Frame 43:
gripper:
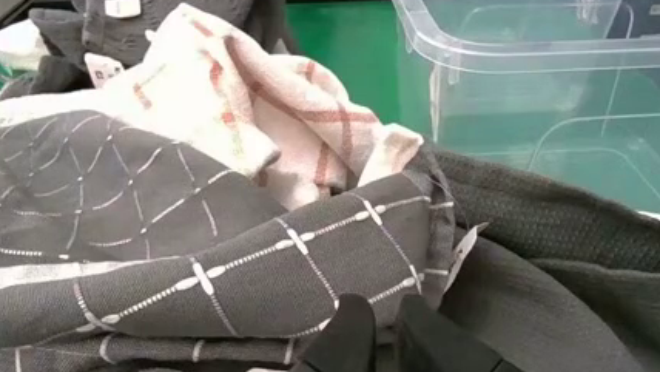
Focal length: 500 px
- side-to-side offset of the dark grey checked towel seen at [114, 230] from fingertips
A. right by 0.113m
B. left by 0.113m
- B. left by 0.113m
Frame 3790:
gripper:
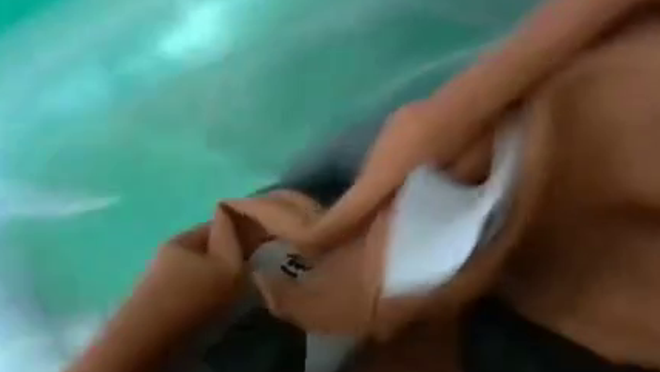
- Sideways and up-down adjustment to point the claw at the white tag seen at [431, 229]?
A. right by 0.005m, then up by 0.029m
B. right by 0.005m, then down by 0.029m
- A. right by 0.005m, then up by 0.029m
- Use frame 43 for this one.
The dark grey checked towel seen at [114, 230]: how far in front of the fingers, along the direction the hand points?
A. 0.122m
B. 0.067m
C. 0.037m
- A. 0.122m
